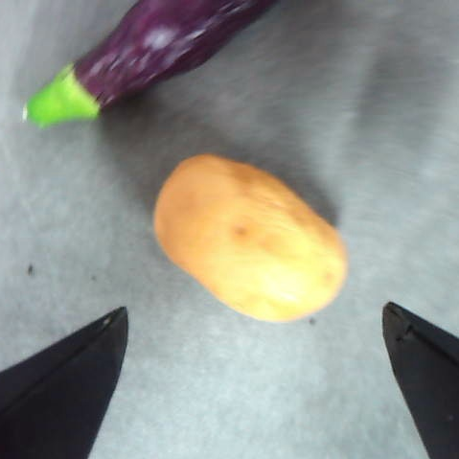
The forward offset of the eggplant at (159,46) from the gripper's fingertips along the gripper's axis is 3 in.
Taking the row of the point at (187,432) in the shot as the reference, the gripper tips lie above it.
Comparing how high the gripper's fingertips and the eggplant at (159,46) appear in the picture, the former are lower.
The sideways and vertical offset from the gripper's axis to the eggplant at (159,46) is 2 in to the left and 3 in up.
